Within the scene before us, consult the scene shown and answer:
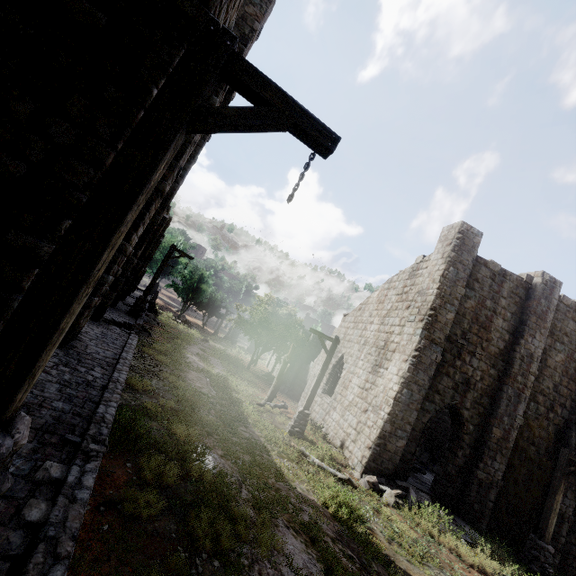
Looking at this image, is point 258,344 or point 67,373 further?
point 258,344

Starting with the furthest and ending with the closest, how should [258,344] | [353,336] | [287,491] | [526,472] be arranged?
[258,344], [353,336], [526,472], [287,491]

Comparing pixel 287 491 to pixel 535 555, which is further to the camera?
pixel 535 555

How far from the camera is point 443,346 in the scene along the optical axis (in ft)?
42.5

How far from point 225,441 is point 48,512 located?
6.29m

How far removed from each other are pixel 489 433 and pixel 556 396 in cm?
455

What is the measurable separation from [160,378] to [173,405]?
9.66 ft

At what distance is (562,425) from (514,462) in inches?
133

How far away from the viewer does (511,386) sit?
1339 centimetres

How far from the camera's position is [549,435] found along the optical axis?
14016mm

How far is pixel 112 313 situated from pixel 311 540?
13.4 metres

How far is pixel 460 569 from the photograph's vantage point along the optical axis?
784 centimetres

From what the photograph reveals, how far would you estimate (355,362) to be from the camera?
17.7m

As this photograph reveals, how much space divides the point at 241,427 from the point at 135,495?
242 inches

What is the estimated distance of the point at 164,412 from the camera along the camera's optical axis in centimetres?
860

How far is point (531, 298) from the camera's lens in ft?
46.6

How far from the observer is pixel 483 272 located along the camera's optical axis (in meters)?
14.1

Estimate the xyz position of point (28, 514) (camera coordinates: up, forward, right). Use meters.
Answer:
(-2.22, 2.82, -2.54)

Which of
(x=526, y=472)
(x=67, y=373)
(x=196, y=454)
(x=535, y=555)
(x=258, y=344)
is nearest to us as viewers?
(x=67, y=373)

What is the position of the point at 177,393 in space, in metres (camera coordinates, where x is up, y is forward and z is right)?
(-4.02, 10.95, -4.19)

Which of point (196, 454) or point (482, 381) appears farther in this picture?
point (482, 381)

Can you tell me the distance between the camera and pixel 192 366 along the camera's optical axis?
17.1 metres

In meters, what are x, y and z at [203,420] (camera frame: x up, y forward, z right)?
(-4.39, 9.53, -2.78)
